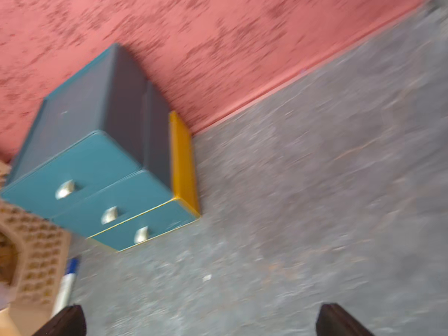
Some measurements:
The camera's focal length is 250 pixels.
Tell me the sideways distance I'd have to cover to line up with the teal drawer at 169,215. I need it in meters. 0.045 m left
How far in the gripper's pointing direction does the teal drawer at 169,215 lie beyond the fingertips in meters? 0.277 m
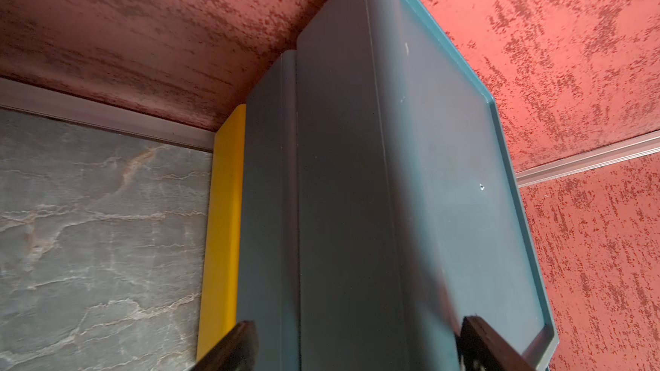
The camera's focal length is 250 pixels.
Tell me the sideways distance I'd have to cover to line up with the yellow strip. I need it in meters. 0.104 m left
How far in the gripper's pointing direction does the yellow strip lie beyond the fingertips in meters? 0.075 m
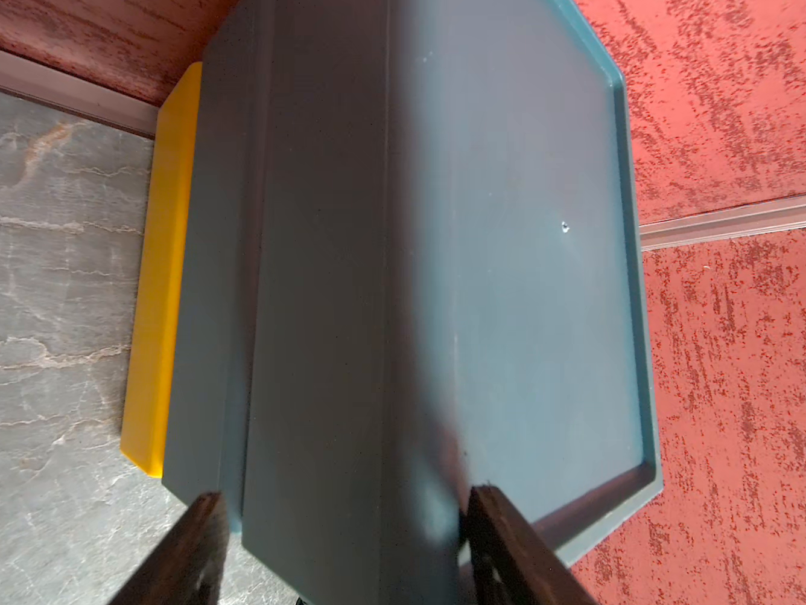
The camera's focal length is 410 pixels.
Tell me the sideways distance I'd have to cover to line up with the yellow strip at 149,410. I need it in meters. 0.097 m left
How far in the gripper's pointing direction does the yellow strip lie beyond the fingertips in meters? 0.089 m
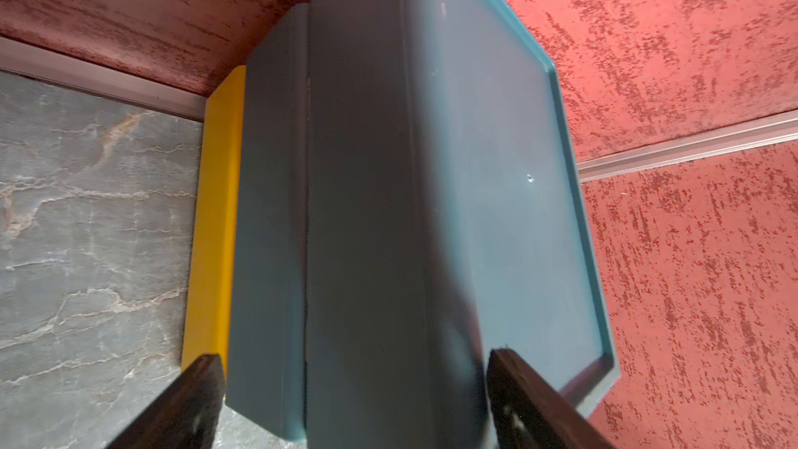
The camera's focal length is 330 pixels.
Tell me the sideways distance I'd have to cover to line up with the yellow strip. I need it in meters. 0.094 m left
How far in the gripper's pointing direction does the yellow strip lie beyond the fingertips in meters? 0.136 m
